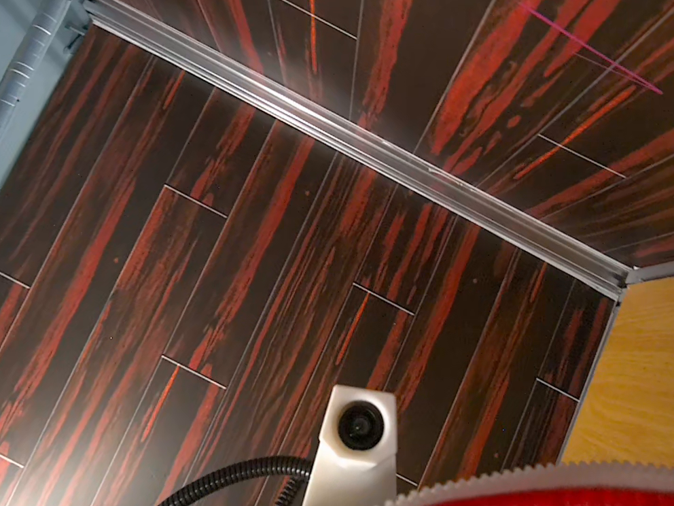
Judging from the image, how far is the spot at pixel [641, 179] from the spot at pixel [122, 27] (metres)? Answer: My estimate is 0.793 metres.
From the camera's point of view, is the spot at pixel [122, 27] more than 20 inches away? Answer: yep
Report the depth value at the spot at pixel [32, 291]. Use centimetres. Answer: The camera is 71.8 centimetres from the spot at pixel [32, 291].
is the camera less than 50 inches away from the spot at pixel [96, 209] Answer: yep
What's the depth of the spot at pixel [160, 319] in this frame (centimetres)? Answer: I'd say 71.9 centimetres.
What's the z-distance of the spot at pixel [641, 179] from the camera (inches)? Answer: It's roughly 20.3 inches from the lens.
